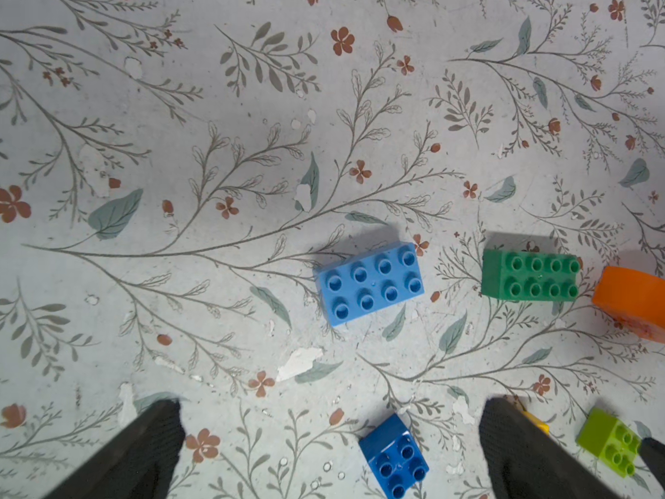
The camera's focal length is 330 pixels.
The real-world width of the dark-blue square is close to three centimetres.
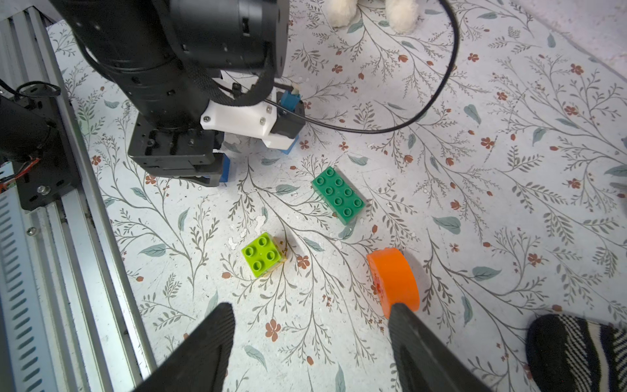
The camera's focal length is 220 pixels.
The real-world width of the green brick is close to three centimetres.
